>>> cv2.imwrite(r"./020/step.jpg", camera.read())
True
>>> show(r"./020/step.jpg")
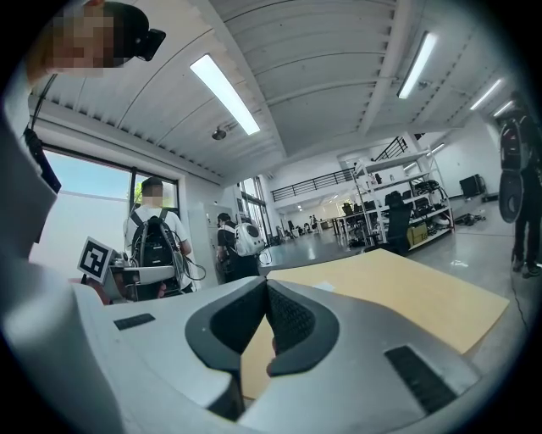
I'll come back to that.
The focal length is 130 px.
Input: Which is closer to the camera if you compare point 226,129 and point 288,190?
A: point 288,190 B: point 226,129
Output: B
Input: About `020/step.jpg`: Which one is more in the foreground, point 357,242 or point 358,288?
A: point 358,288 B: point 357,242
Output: A
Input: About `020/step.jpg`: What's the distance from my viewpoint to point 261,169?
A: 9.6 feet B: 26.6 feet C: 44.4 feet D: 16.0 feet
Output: A
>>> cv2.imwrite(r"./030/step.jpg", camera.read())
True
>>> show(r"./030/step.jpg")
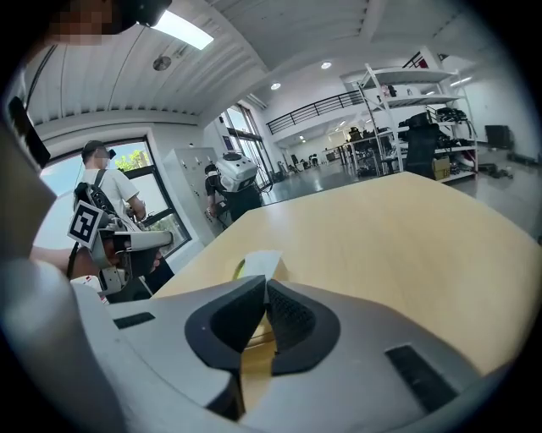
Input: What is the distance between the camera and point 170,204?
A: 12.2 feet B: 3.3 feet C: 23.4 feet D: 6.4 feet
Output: D
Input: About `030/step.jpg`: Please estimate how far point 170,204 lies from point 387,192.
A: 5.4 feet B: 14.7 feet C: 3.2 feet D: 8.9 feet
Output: D
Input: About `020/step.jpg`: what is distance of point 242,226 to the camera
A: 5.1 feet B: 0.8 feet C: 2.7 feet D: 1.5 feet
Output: A
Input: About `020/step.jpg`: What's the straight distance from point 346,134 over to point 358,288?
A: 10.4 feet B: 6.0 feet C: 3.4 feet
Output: A
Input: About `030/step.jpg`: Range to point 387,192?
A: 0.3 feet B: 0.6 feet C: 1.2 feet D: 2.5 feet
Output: C
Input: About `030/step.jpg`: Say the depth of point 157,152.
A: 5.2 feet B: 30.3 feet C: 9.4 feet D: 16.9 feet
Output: A
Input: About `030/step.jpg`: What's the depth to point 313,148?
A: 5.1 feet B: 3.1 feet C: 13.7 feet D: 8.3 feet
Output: C
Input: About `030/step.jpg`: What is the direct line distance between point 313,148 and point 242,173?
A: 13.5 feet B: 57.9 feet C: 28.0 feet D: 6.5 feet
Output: A
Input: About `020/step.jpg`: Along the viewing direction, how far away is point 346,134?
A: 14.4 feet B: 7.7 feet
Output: B
